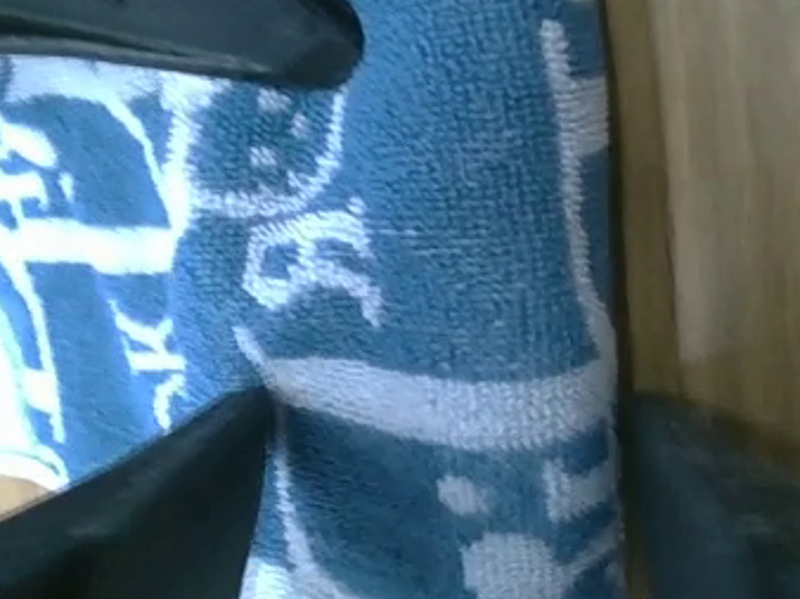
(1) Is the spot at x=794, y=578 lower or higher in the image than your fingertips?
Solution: lower
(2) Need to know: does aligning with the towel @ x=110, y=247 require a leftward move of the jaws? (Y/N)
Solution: Y
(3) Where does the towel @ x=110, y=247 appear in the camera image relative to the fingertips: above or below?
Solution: above
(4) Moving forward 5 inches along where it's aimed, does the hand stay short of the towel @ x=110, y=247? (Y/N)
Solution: N
